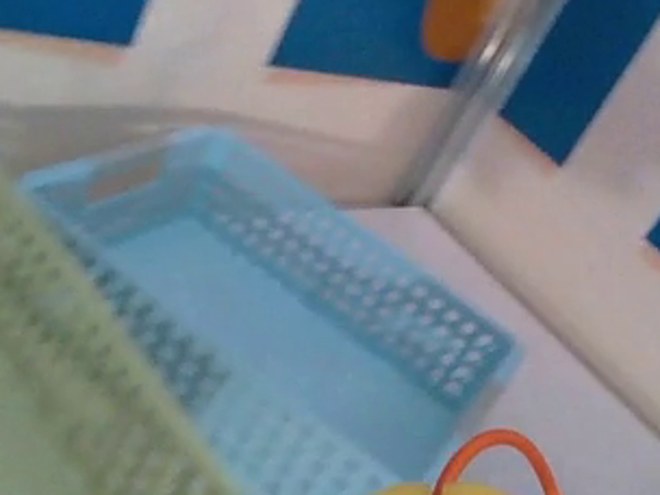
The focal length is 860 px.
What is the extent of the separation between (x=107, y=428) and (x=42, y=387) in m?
0.063

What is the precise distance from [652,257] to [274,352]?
0.379 m

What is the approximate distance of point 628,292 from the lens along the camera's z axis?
787mm

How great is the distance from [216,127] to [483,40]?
324 mm

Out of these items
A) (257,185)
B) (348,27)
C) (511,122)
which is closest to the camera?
(257,185)

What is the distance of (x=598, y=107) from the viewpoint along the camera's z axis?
799mm

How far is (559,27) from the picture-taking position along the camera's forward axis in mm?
824

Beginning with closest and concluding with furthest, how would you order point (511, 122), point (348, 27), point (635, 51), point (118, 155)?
point (118, 155) < point (348, 27) < point (635, 51) < point (511, 122)

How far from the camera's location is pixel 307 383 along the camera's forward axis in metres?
0.599

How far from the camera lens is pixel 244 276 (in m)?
0.667

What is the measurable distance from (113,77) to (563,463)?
441 millimetres

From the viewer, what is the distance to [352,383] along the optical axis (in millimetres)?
619

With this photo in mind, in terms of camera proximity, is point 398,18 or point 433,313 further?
point 398,18

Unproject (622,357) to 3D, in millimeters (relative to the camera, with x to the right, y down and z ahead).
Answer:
(279, 105, 795)

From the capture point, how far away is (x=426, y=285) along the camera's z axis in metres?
0.638

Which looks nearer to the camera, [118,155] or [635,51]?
[118,155]

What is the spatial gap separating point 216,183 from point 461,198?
33.1 centimetres

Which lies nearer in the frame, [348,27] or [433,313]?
[433,313]

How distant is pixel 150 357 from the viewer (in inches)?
19.25

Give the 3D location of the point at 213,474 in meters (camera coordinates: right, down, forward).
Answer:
(-0.051, 0.101, 0.394)

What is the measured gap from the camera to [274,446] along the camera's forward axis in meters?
0.474

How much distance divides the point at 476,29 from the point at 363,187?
200mm

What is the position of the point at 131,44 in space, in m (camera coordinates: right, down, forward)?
(-0.138, -0.143, 0.609)
